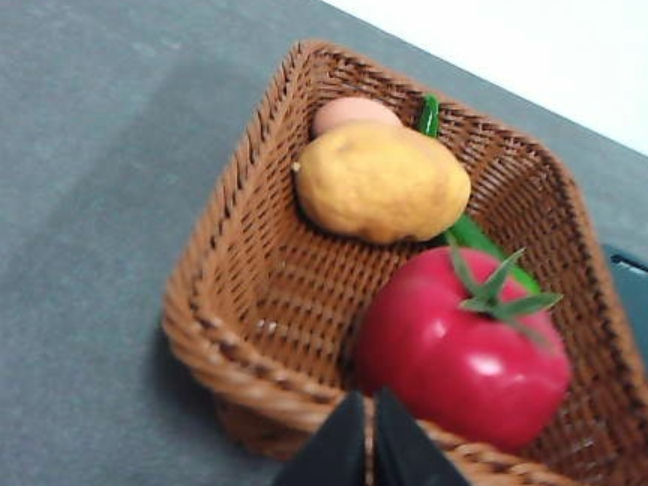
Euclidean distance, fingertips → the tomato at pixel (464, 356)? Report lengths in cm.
about 11.5 centimetres

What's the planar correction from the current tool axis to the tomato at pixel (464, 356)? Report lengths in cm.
right by 3.1 centimetres, down by 4.6 centimetres

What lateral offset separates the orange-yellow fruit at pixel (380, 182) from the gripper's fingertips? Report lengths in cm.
right by 0.4 centimetres

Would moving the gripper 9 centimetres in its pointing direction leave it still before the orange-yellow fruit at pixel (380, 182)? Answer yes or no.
yes

